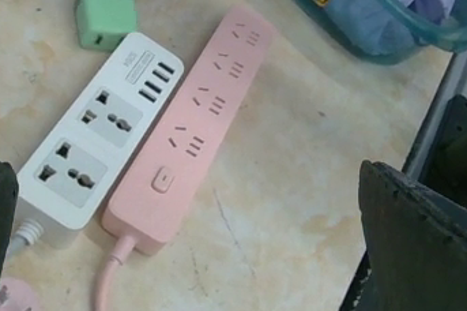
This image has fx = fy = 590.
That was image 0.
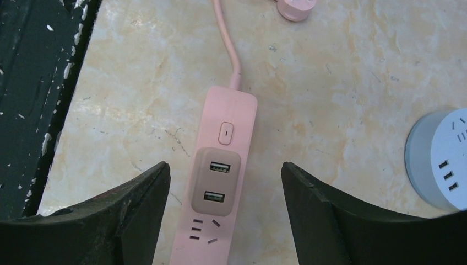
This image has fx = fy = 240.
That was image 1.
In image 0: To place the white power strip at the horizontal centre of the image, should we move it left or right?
right
